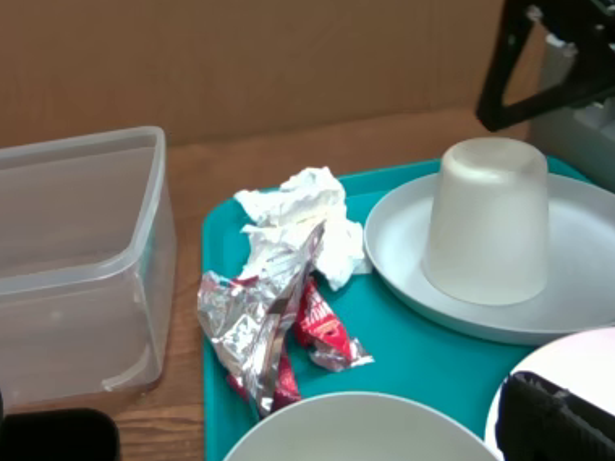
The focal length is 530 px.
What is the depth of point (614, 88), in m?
0.197
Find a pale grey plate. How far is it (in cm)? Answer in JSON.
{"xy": [614, 257], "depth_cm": 34.3}
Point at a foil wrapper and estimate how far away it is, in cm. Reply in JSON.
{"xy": [246, 306], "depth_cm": 29.3}
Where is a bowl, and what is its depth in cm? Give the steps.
Pixel: (366, 437)
Edge pixels: (237, 443), (483, 443)
Size in pixels = 483 − 237 = 246 px
Actual size ≈ 9.6 cm
Distance from the camera = focal length × actual size ÷ size in pixels = 530 × 9.6 ÷ 246 = 20.7 cm
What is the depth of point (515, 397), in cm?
9.0
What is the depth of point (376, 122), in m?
0.601
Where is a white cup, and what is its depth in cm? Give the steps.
Pixel: (484, 262)
Edge pixels: (486, 138), (486, 303)
Size in pixels = 303 − 138 = 165 px
Actual size ≈ 10.1 cm
Distance from the camera = focal length × actual size ÷ size in pixels = 530 × 10.1 ÷ 165 = 32.4 cm
